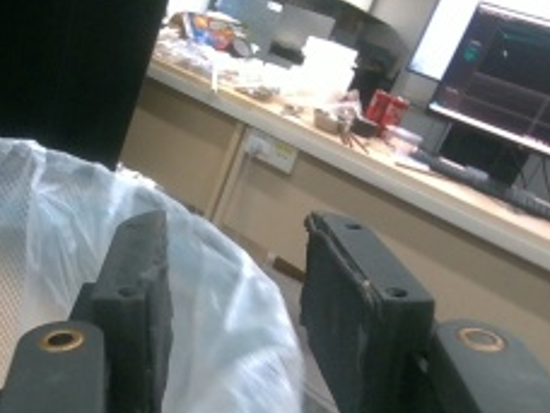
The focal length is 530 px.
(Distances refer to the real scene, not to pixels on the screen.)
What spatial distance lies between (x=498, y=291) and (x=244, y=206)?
0.694 meters

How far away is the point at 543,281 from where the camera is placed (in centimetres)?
132.2

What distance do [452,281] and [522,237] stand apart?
195 millimetres

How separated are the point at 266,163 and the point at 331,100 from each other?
1.072 ft

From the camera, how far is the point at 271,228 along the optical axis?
156.6cm

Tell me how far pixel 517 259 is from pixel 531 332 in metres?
0.179

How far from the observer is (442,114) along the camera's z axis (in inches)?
63.30

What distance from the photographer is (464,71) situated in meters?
1.566

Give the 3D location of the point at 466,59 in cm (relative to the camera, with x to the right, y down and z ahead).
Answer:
(52.1, -40.6, 155.9)

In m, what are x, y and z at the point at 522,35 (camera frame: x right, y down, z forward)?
(0.639, -0.449, 1.502)

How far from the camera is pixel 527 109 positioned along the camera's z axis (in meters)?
1.526

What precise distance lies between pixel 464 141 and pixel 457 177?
0.148m

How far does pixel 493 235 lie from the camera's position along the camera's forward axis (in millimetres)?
1316

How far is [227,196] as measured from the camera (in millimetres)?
1591

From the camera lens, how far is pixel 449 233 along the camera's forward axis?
137.9 cm

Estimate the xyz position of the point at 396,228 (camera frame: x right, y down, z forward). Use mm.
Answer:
(308, 57, 1425)

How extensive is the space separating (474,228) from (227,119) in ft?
2.316

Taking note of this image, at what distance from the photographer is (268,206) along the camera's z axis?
5.094 ft
